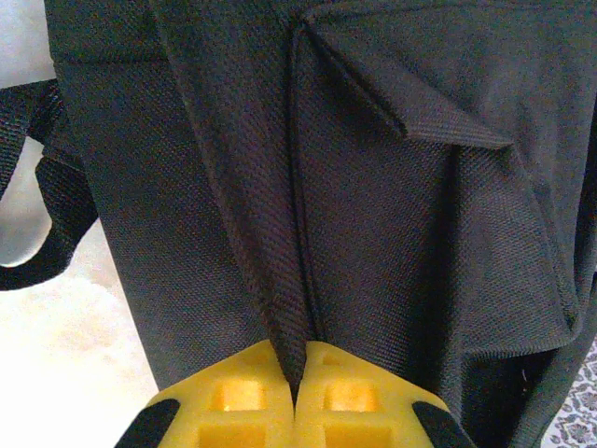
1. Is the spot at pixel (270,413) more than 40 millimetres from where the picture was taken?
yes
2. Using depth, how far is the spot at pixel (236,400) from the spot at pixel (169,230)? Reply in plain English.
Approximately 59 millimetres.
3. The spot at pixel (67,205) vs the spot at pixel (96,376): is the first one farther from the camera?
no
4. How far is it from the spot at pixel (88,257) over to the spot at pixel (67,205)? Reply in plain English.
About 36 millimetres.
